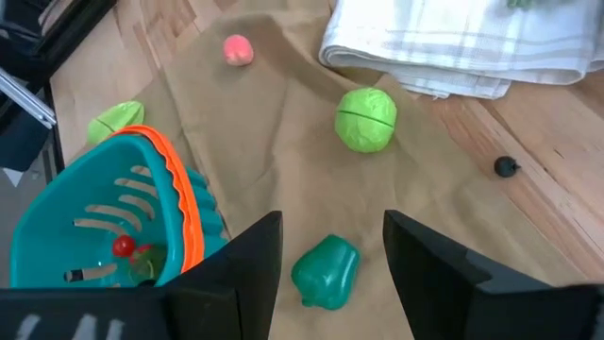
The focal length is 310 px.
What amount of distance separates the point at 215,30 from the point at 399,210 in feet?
1.04

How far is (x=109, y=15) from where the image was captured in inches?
20.31

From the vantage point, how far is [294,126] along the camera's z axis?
30.6 centimetres

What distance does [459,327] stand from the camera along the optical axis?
6.3 cm

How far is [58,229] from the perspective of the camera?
336 mm

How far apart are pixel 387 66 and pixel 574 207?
0.17 meters

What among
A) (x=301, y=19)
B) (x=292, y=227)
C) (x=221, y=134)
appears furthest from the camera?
(x=221, y=134)

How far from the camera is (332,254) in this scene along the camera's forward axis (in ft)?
0.76

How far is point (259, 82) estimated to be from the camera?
34.0 centimetres

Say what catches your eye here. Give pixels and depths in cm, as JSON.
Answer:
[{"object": "green pepper", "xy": [323, 272], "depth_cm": 22.5}]

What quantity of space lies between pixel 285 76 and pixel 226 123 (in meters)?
0.09

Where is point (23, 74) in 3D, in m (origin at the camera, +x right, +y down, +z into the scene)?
(-0.501, -0.171, 0.538)

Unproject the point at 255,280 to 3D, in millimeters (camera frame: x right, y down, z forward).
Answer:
(-12, 25, 71)

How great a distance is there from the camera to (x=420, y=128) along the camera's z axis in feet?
0.83

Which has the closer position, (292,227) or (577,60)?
(577,60)

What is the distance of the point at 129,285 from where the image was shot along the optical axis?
36.4 cm

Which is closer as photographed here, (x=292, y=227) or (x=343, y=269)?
(x=343, y=269)

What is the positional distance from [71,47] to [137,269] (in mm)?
458
